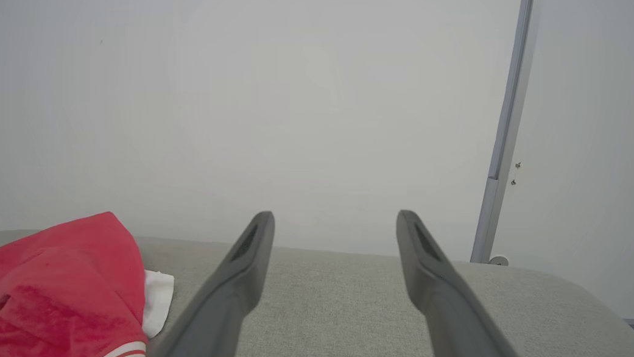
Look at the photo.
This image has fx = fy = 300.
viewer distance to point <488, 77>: 539 millimeters
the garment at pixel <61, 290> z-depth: 274 millimeters
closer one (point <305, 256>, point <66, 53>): point <305, 256>
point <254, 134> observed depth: 606 millimeters
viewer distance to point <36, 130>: 643 millimeters
